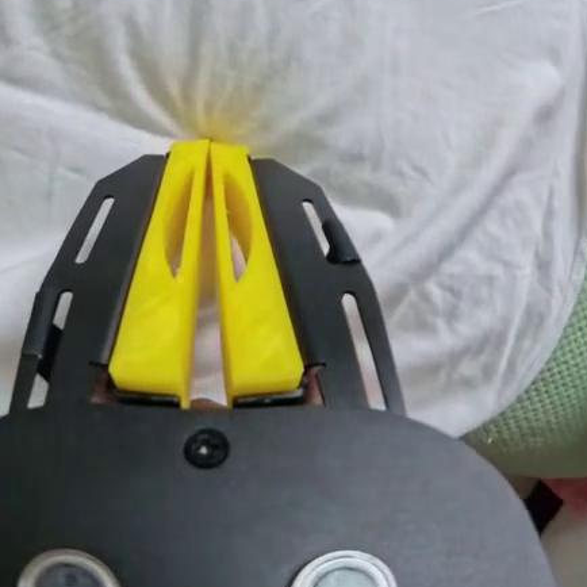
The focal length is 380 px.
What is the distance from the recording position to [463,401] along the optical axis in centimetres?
20.3

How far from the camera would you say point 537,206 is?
0.623ft

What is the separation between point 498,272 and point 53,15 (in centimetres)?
25.3

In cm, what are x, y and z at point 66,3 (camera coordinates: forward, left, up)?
(11.2, 10.0, 12.4)

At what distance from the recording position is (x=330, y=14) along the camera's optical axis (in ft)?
0.461

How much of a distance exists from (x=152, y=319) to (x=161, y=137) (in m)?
0.102

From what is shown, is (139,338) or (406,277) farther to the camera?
(406,277)

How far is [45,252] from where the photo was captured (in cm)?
14.9

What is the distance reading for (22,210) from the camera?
14.1 cm

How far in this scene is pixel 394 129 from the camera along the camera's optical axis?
160mm

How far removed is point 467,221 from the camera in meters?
0.178

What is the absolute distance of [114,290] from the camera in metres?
0.072

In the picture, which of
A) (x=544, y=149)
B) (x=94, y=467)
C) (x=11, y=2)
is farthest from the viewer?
(x=544, y=149)

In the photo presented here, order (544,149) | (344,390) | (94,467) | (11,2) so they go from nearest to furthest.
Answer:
1. (94,467)
2. (344,390)
3. (11,2)
4. (544,149)

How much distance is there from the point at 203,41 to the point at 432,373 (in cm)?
19.2

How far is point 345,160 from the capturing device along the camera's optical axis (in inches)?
6.21

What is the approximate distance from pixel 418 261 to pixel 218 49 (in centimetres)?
13.2

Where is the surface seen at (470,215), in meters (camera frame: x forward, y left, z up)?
(0.178, -0.088, 0.033)

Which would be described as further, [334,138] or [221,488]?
[334,138]

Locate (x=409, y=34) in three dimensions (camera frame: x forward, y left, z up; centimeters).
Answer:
(15.1, -6.2, 11.9)

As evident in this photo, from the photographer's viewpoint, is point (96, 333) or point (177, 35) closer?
point (96, 333)

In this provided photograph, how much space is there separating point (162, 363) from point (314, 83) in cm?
13.4

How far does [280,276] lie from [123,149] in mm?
104
